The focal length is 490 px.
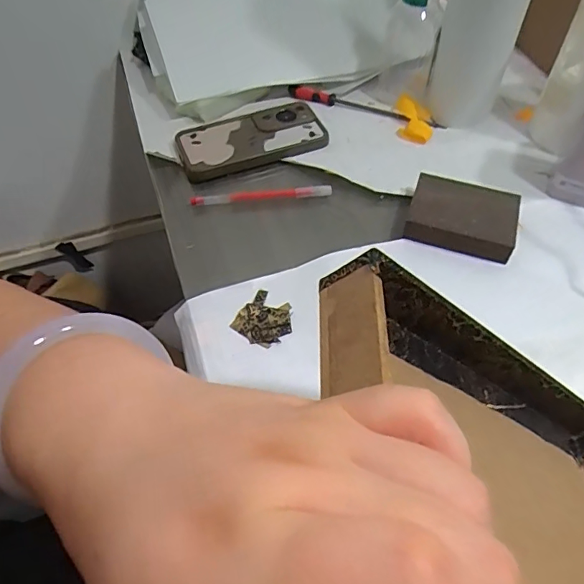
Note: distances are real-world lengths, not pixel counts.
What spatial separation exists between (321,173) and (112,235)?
576 mm

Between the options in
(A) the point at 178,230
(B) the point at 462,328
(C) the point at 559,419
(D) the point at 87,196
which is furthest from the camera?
(D) the point at 87,196

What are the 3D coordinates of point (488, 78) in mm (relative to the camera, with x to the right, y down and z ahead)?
(219, -237, 547)

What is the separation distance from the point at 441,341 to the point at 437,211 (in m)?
0.240

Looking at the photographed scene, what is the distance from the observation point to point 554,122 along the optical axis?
1.717 feet

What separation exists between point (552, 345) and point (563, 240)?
0.388 feet

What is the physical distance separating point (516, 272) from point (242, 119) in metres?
0.343

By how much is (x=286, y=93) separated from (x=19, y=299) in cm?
42.8

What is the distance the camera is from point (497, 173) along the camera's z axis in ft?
1.737

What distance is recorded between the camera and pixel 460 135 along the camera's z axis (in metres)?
0.558

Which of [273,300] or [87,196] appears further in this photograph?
[87,196]

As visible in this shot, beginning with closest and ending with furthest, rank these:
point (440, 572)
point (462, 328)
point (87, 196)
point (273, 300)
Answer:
point (440, 572) → point (462, 328) → point (273, 300) → point (87, 196)

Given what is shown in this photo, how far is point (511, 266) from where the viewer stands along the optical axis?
1.474 feet

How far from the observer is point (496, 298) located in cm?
42.8

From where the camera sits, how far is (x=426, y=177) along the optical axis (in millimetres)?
488

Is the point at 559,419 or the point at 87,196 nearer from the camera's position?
the point at 559,419

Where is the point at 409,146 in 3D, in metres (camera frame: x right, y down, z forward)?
(0.132, -0.163, 0.552)

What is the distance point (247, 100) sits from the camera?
59.1 cm

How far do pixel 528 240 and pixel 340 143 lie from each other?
8.93 inches

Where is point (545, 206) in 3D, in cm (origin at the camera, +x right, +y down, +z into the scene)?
(25.5, -8.6, 49.5)

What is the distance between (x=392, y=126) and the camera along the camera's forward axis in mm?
574

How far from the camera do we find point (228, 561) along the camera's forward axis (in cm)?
10.1

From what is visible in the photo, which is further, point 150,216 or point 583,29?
point 150,216
